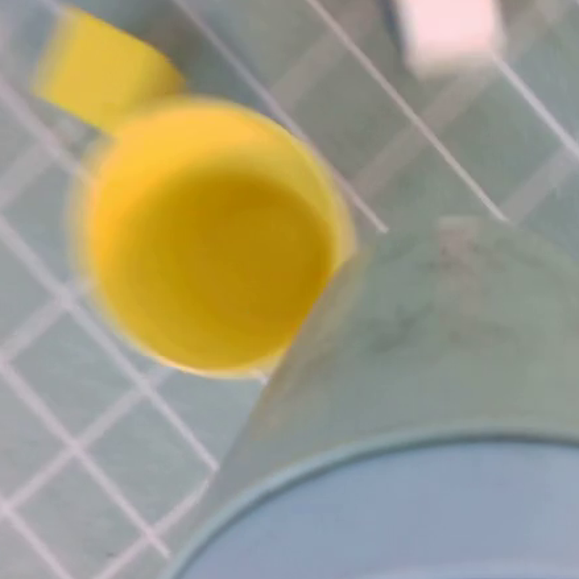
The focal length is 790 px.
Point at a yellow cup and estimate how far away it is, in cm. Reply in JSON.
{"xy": [206, 240], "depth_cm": 30.0}
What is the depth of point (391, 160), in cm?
31.9
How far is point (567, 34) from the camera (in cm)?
31.6
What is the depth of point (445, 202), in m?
0.32
